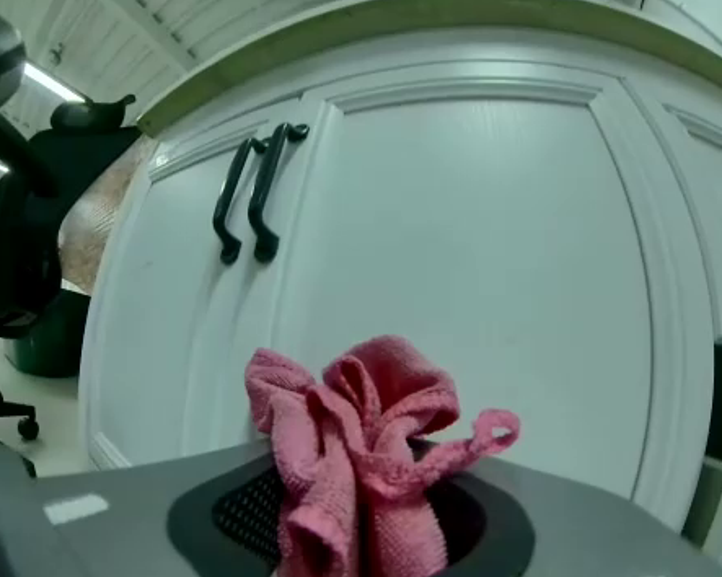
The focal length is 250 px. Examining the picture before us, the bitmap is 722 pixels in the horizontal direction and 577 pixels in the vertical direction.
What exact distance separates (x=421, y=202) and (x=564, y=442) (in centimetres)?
14.2

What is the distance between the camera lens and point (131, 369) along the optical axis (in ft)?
0.599

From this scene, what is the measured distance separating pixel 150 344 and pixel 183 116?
373 millimetres

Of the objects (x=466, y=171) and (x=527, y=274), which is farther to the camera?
(x=466, y=171)

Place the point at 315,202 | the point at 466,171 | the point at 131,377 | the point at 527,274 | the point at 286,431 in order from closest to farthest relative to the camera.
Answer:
1. the point at 286,431
2. the point at 527,274
3. the point at 466,171
4. the point at 315,202
5. the point at 131,377

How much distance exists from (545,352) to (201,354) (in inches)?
8.14

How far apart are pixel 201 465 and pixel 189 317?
14.4 cm

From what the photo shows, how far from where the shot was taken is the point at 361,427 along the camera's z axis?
8.1 centimetres

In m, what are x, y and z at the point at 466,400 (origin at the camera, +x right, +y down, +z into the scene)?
(0.049, 0.050, 0.100)

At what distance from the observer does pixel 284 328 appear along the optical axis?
136mm

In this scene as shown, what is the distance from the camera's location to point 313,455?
7.2cm

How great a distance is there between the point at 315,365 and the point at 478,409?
0.084 m

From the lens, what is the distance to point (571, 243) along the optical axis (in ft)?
0.346

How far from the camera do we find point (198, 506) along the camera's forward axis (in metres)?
0.041

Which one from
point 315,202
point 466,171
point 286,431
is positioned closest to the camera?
point 286,431

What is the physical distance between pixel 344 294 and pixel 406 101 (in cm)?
15.7

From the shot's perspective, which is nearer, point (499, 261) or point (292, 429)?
point (292, 429)

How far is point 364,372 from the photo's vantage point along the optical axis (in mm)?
97

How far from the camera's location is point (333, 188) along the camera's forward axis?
0.521ft

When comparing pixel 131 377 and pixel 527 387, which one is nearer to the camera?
pixel 527 387

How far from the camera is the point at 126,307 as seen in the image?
0.699 ft

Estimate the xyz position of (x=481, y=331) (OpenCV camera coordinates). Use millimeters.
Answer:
(56, 19, 107)

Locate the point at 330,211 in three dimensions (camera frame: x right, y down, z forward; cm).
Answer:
(-1.9, -4.9, 15.3)
